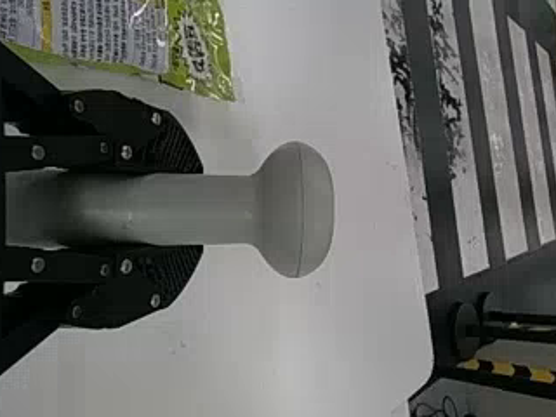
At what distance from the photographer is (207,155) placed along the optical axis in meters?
0.352

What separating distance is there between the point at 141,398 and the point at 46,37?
25.5 cm

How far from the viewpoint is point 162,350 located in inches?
12.06

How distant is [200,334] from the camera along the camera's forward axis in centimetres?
32.8

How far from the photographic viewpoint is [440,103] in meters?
2.266

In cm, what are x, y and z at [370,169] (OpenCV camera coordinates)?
(12.7, -5.3, 50.4)

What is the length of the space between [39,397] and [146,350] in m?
0.068

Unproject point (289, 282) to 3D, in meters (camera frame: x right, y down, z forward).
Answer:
(0.013, 0.077, 0.394)

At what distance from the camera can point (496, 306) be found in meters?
2.436

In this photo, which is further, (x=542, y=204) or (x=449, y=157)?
(x=542, y=204)

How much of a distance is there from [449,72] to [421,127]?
643 millimetres

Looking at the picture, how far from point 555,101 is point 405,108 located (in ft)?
11.727

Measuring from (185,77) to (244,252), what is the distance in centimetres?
16.2

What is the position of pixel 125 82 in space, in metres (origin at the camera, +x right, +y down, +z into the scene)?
(-0.120, -0.100, 0.314)

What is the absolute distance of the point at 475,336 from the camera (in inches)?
80.24

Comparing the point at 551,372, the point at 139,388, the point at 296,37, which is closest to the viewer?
the point at 139,388

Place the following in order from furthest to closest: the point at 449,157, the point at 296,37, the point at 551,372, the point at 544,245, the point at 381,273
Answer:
the point at 544,245 → the point at 449,157 → the point at 551,372 → the point at 381,273 → the point at 296,37

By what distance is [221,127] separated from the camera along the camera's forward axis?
1.199 ft

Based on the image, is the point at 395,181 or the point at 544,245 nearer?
the point at 395,181

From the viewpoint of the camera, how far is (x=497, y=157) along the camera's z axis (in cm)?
278.6

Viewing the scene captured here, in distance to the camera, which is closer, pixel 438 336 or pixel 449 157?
pixel 438 336

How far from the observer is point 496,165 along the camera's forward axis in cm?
274.6

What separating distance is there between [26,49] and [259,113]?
20.0 centimetres
